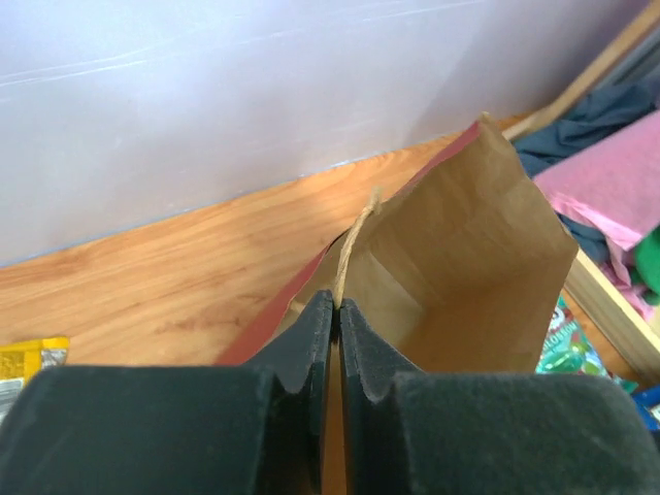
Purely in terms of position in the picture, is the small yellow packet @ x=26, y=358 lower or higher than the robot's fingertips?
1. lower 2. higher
1
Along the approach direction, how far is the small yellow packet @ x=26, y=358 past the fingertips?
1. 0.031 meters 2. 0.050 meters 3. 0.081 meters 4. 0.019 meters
3
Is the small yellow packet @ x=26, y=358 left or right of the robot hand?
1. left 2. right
1
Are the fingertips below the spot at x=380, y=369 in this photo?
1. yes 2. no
2
